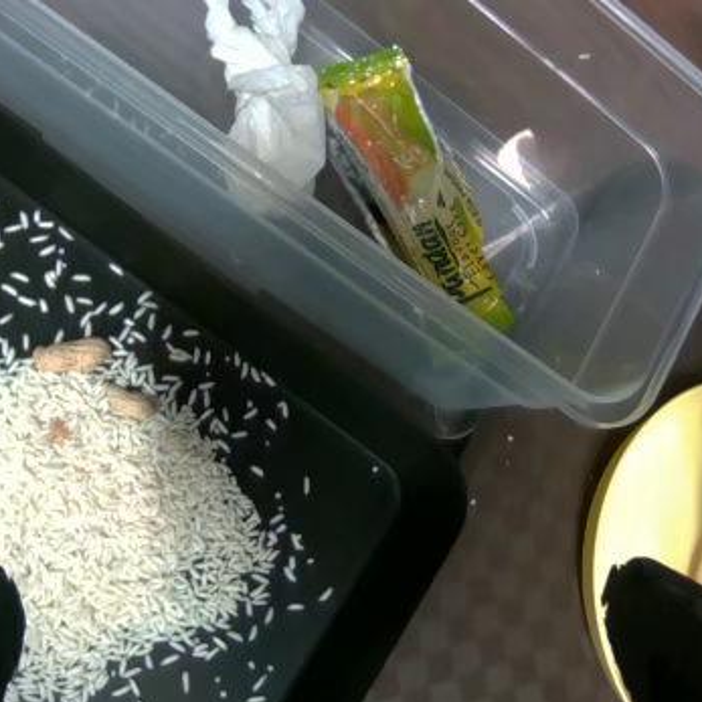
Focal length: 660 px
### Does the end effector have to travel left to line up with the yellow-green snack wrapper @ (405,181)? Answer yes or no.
no

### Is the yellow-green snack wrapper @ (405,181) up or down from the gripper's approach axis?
up

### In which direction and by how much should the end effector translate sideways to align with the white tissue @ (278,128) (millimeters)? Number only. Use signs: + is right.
-11

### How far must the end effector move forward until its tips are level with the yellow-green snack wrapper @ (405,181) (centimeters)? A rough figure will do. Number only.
21

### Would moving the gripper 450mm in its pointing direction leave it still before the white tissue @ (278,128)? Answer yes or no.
no

